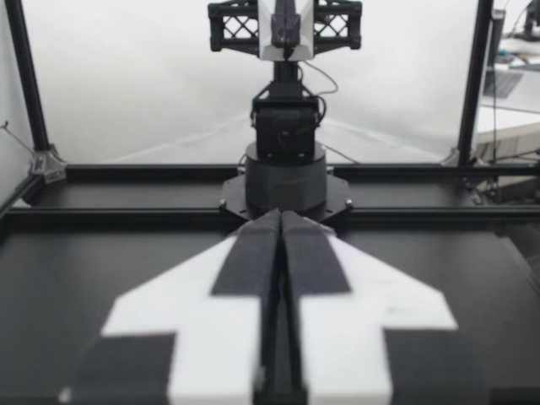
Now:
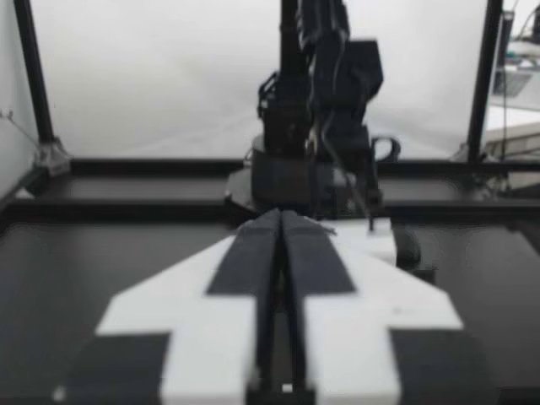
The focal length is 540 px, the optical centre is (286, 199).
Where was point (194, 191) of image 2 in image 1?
[189, 198]
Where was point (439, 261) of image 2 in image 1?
[428, 267]
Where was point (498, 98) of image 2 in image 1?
[488, 99]
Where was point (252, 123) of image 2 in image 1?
[244, 129]
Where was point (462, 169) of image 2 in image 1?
[453, 173]
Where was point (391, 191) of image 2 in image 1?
[385, 198]
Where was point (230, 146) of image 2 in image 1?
[224, 150]
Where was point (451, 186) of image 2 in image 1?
[443, 191]
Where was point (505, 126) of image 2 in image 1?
[495, 129]
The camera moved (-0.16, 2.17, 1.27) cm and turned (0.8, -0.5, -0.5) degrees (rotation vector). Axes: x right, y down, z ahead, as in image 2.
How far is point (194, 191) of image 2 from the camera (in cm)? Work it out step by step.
In image 1: (189, 198)
Lens distortion: small
With the camera's turn undone = (189, 198) rotated by (-0.8, 0.5, 0.5) degrees = (194, 205)
Parallax in y = 205 - 191 = 14 px
Pixels from centre = 205 - 199 = 6 px
Depth = (focal length * move down - pixels from centre * move ahead) / parallax = (540 * 2.17 - 6 * 1.27) / 14 = (1171.8 - 7.62) / 14 = 1164.18 / 14 = 83.2 cm
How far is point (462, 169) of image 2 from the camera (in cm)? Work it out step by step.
In image 1: (453, 173)
Lens distortion: small
With the camera's turn undone = (453, 173) rotated by (-0.8, 0.5, 0.5) degrees = (458, 182)
Parallax in y = 182 - 169 = 13 px
Pixels from centre = 182 - 199 = -17 px
Depth = (focal length * move down - pixels from centre * move ahead) / parallax = (540 * 2.17 - (-17) * 1.27) / 13 = (1171.8 - (-21.59)) / 13 = 1193.39 / 13 = 91.8 cm
